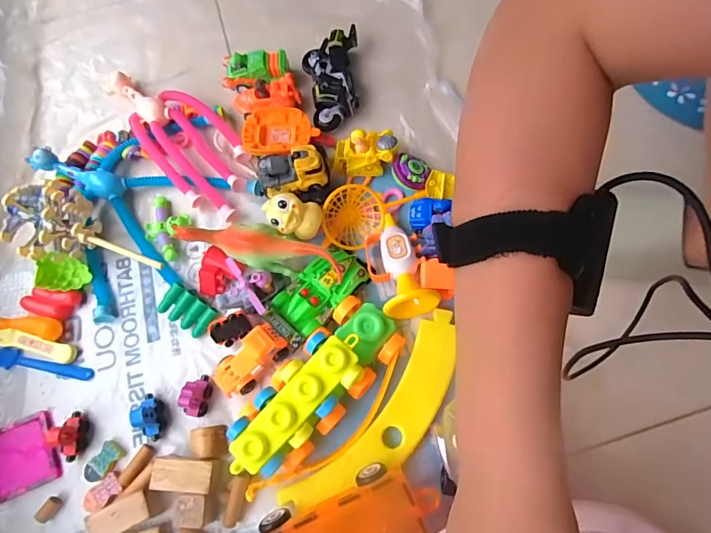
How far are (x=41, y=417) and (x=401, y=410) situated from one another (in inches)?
15.67

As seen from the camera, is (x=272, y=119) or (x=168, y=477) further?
(x=272, y=119)

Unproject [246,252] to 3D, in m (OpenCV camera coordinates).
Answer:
(-0.116, -0.015, 0.473)

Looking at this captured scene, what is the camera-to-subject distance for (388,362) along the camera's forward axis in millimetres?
476

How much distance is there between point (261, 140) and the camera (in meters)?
0.577

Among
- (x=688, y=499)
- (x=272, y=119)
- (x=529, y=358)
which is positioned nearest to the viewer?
(x=529, y=358)

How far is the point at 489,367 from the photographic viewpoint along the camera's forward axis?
0.659 feet

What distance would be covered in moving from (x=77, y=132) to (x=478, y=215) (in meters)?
0.638

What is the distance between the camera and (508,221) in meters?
0.196

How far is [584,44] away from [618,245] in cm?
35.9

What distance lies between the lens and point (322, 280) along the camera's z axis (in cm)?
50.5

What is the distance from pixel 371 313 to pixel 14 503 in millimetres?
426

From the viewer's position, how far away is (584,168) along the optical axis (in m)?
0.197

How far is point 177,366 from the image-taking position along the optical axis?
511 millimetres

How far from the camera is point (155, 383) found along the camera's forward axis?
0.506 meters

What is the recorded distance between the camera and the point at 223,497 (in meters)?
0.450

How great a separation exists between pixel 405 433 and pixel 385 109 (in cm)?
41.1

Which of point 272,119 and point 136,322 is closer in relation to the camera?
point 136,322

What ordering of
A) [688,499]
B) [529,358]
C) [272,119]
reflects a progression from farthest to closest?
[272,119]
[688,499]
[529,358]

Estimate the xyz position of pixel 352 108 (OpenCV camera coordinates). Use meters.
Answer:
(-0.003, -0.211, 0.593)

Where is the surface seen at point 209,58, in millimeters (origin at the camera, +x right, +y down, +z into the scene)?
(-215, -307, 655)

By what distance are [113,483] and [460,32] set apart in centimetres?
70.5

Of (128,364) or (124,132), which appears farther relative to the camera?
(124,132)
